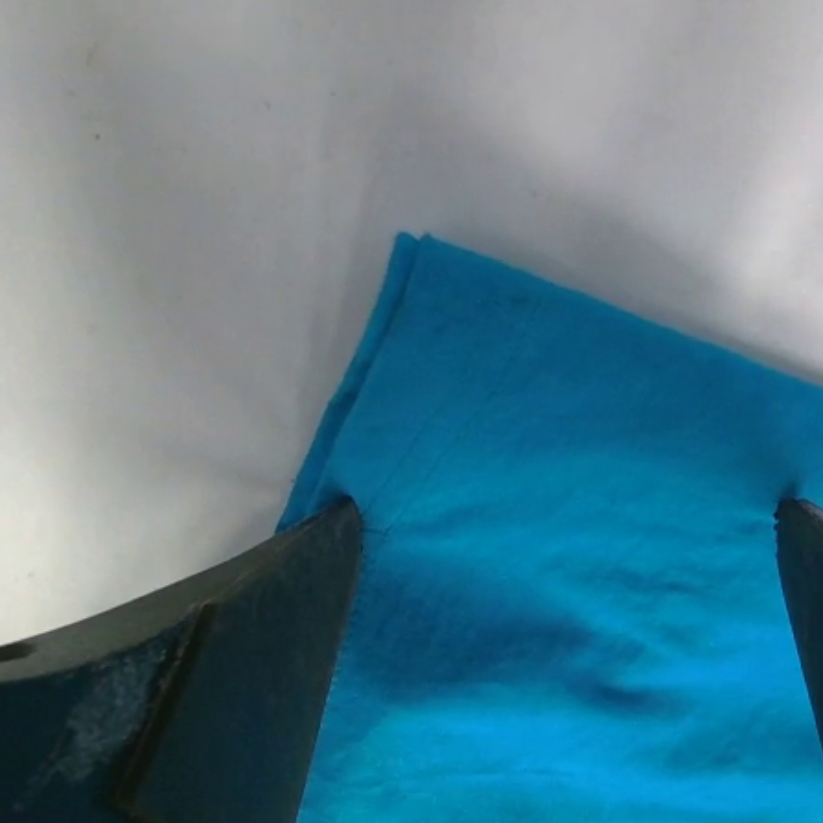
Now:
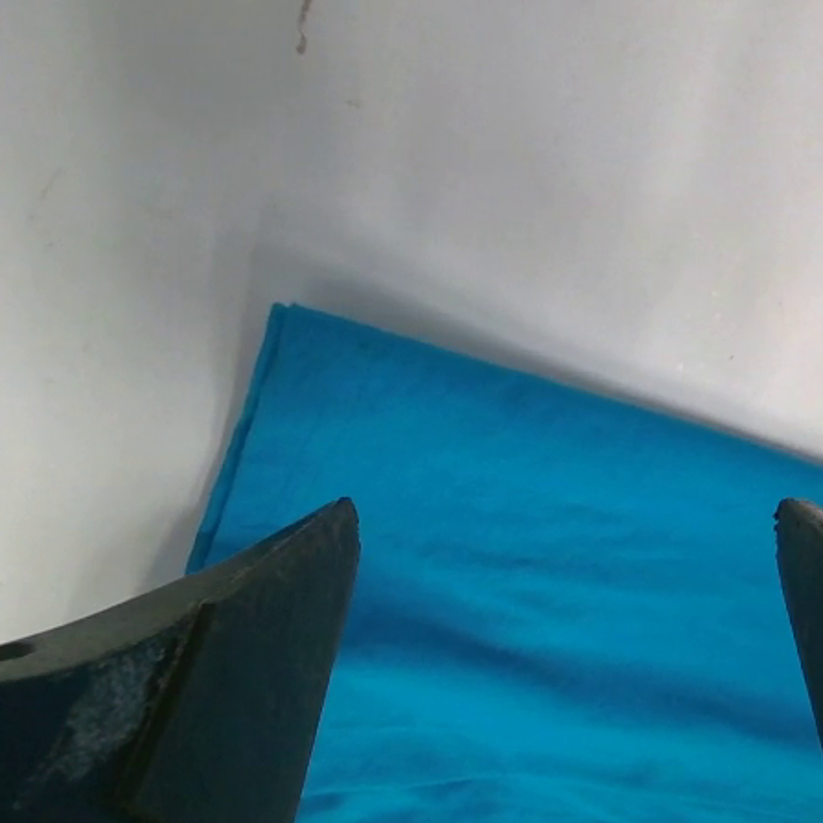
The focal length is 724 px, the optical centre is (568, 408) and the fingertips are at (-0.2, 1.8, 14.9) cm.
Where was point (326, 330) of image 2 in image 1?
[471, 276]
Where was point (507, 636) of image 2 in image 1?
[640, 673]
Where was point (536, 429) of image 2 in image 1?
[726, 425]
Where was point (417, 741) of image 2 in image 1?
[511, 790]
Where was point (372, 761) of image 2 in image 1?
[461, 814]
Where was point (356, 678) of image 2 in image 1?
[456, 720]
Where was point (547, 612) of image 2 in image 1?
[695, 647]
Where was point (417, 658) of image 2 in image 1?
[528, 696]
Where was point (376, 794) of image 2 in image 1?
out of view
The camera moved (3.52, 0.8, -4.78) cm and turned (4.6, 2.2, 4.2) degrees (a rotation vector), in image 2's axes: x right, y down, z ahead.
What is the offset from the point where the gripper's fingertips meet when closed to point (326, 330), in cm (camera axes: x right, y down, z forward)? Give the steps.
Same point in image 1: (471, 276)
Lens distortion: small
With the camera's turn undone = (471, 276) rotated by (-4.6, -2.2, -4.2) degrees = (437, 343)
Shift in x = 437 - 326 = 111 px
Pixels from centre = 437 - 568 = -131 px
Depth = (focal length * move right - pixels from centre * move ahead) / shift = (724 * 3.52 - (-131) * (-4.78)) / 111 = (2548.48 - 626.18) / 111 = 1922.3 / 111 = 17.3 cm
Right of the camera = (x - centre x) * depth / focal length = (326 - 568) * 17.3 / 724 = -5.8 cm
Down from the camera = (y - centre y) * depth / focal length = (330 - 408) * 17.3 / 724 = -1.9 cm
From the fingertips = (right, down, depth) - fingertips = (-5.8, -1.9, 17.3) - (-0.2, 1.8, 14.9) = (-5.6, -3.7, 2.4) cm
Would closing now pinch that exact spot? no
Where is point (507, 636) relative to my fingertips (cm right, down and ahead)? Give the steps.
Same point in image 1: (640, 673)
Lens distortion: small
With the camera's turn undone = (640, 673) rotated by (-4.6, -2.2, -4.2) degrees = (636, 735)
Shift in x = 636 - 507 = 129 px
Pixels from centre = 636 - 568 = 68 px
Depth = (focal length * move right - pixels from centre * move ahead) / shift = (724 * 3.52 - 68 * (-4.78)) / 129 = (2548.48 - (-325.04)) / 129 = 2873.52 / 129 = 22.3 cm
Right of the camera = (x - centre x) * depth / focal length = (507 - 568) * 22.3 / 724 = -1.9 cm
Down from the camera = (y - centre y) * depth / focal length = (636 - 408) * 22.3 / 724 = 7.0 cm
From the fingertips = (right, down, depth) - fingertips = (-1.9, 7.0, 22.3) - (-0.2, 1.8, 14.9) = (-1.7, 5.2, 7.4) cm
Would closing now pinch that exact spot? no
